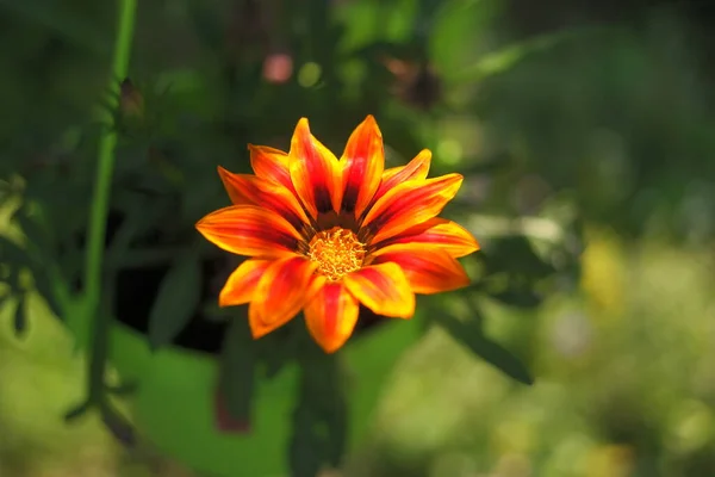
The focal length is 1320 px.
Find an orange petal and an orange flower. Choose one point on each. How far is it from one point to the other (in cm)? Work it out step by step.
Orange petal: at (437, 237), depth ~ 33.0 cm
Orange flower: at (335, 235), depth ~ 35.1 cm
Gap across the image ~ 2.6 cm
Depth gap = 35.1 - 33.0 = 2.1 cm
Total distance = sqrt(gap across the image**2 + depth gap**2) = sqrt(2.6**2 + 2.1**2) = 3.3 cm
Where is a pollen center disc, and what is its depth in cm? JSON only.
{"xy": [336, 252], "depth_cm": 34.8}
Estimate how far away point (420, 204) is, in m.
0.333
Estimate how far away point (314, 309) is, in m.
0.319
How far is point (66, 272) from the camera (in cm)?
49.5
